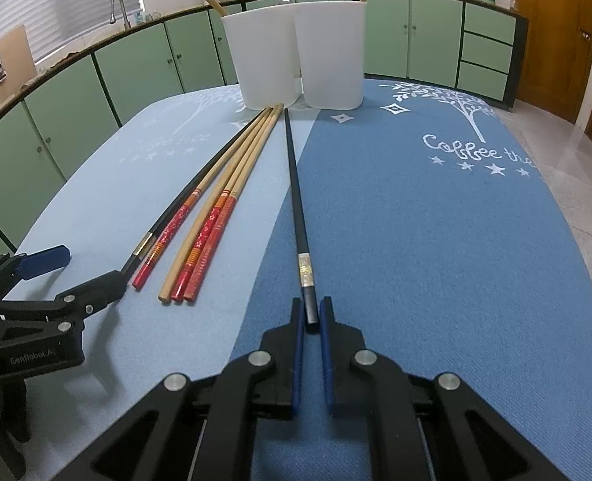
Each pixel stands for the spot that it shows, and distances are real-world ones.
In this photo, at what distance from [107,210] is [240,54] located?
0.21 meters

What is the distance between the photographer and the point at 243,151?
22.1 centimetres

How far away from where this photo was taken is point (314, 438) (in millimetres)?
88

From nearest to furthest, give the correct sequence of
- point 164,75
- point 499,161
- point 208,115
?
point 499,161, point 208,115, point 164,75

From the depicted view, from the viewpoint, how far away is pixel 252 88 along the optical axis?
267 millimetres

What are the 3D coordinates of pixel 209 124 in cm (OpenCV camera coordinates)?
(-10.1, -13.3, 28.1)

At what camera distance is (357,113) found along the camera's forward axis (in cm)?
25.1

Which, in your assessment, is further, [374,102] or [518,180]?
[374,102]

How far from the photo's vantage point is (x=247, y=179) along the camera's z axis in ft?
0.65

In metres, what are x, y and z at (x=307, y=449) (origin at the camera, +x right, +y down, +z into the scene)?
(0.003, 0.084, 0.085)

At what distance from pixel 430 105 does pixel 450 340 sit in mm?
270

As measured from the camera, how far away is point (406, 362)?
0.10 metres

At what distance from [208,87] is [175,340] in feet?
6.38

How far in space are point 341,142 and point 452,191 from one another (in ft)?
0.33

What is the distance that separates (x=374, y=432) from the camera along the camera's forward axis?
0.05m

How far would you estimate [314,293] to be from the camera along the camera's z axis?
0.421 ft

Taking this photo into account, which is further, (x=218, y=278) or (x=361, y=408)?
(x=218, y=278)
